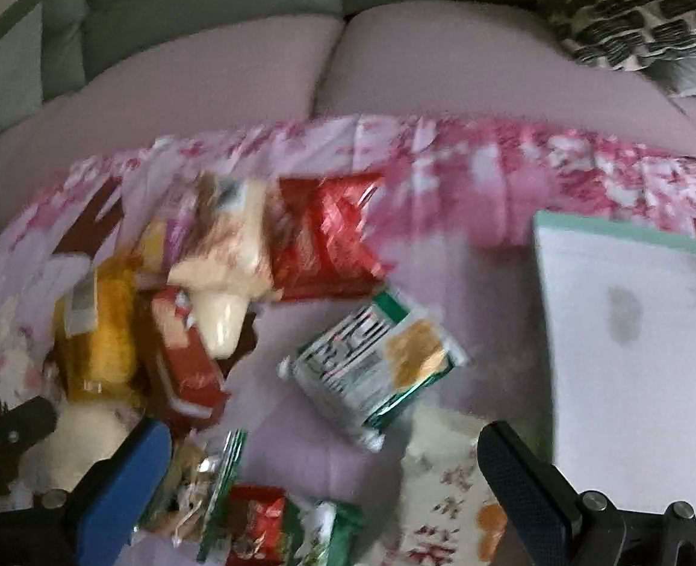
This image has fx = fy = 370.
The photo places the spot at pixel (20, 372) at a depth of 20.9 cm.
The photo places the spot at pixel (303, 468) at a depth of 16.6 cm.
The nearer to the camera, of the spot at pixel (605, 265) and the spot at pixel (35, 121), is the spot at pixel (605, 265).
